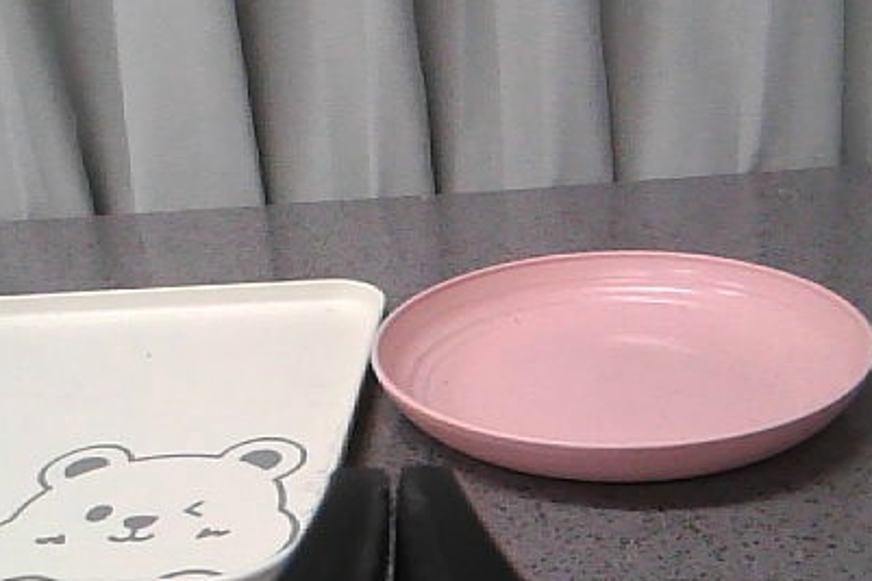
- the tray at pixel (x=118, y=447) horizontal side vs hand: left
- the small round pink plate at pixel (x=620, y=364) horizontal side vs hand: right
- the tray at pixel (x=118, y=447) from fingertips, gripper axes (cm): 10.8 to the left, 15.0 down, 28.2 forward
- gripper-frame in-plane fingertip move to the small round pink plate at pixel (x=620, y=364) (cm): 10.1 to the right, 13.0 down
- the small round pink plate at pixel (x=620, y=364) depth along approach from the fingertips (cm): 31.7
